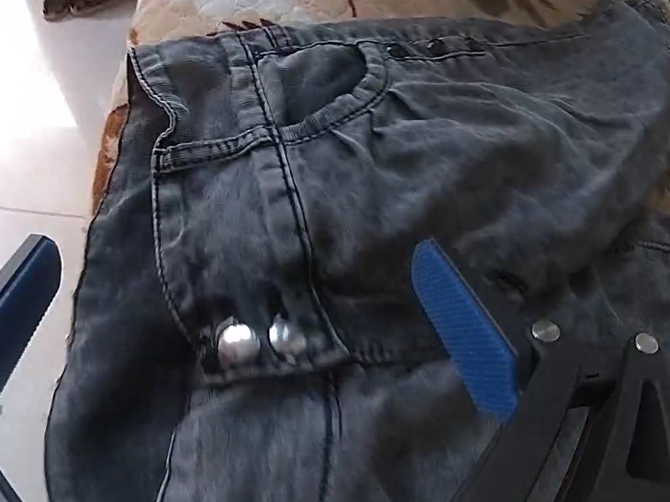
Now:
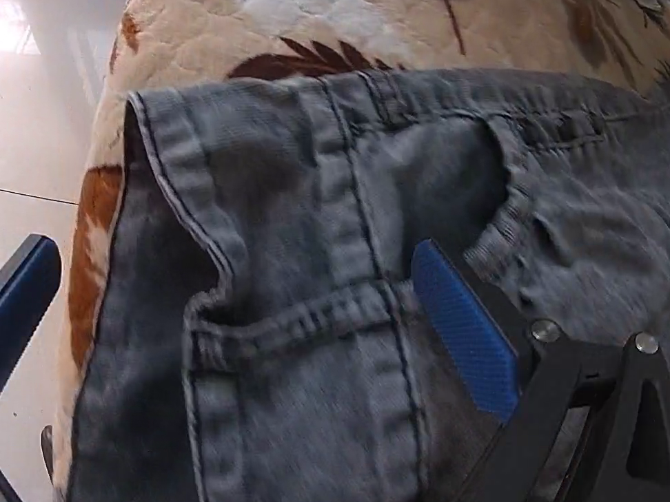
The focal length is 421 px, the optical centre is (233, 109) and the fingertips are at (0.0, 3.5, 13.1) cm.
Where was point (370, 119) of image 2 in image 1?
[267, 49]
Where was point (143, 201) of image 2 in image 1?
[138, 114]
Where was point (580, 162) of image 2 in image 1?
[452, 67]
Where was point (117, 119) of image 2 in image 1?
[123, 73]
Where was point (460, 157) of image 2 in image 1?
[332, 64]
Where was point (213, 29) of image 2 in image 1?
[182, 25]
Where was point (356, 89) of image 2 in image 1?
[258, 35]
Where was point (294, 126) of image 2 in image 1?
[217, 55]
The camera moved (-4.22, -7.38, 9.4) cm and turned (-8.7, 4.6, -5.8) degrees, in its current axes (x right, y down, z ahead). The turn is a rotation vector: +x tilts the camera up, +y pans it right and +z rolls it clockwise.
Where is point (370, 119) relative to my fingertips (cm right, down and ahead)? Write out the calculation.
Match in image 1: (267, 49)
Lens distortion: small
With the camera's turn undone = (267, 49) rotated by (8.7, -4.6, 5.8) degrees = (243, -16)
Disparity in y = -16 - 119 = -135 px
Pixels from centre = -16 - 109 = -125 px
Depth = (focal length * move down - pixels from centre * move ahead) / disparity = (421 * (-7.38) - (-125) * 9.4) / (-135) = (-3106.98 - (-1175)) / (-135) = -1931.98 / (-135) = 14.3 cm
Right of the camera ≈ 4.8 cm
Down from the camera ≈ 0.3 cm
From the fingertips = (right, down, depth) - fingertips = (4.8, 0.3, 14.3) - (0.0, 3.5, 13.1) = (4.8, -3.2, 1.2) cm
Would the fingertips close on that exact spot? no
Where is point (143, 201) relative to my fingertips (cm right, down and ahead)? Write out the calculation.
Match in image 1: (138, 114)
Lens distortion: small
With the camera's turn undone = (138, 114) rotated by (8.7, -4.6, 5.8) degrees = (104, 37)
Disparity in y = 37 - 201 = -164 px
Pixels from centre = 37 - 109 = -72 px
Depth = (focal length * move down - pixels from centre * move ahead) / disparity = (421 * (-7.38) - (-72) * 9.4) / (-164) = (-3106.98 - (-676.8)) / (-164) = -2430.18 / (-164) = 14.8 cm
Right of the camera ≈ -3.3 cm
Down from the camera ≈ 3.3 cm
From the fingertips = (right, down, depth) - fingertips = (-3.3, 3.3, 14.8) - (0.0, 3.5, 13.1) = (-3.3, -0.2, 1.7) cm
Would the fingertips close on that exact spot? no
